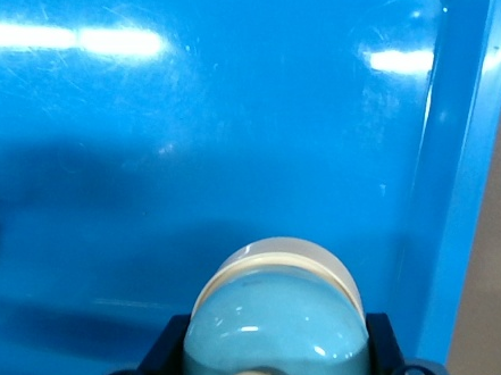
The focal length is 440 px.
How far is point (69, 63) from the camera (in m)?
0.218
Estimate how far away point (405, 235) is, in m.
0.219
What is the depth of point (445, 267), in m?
0.192
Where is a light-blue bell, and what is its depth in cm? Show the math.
Location: (277, 334)
Opposite edges: (184, 339), (368, 339)
Apparent span = 368 - 184 = 184 px
Real span ~ 5.5 cm
Depth = focal length * real span / apparent span = 440 * 5.5 / 184 = 13.2 cm
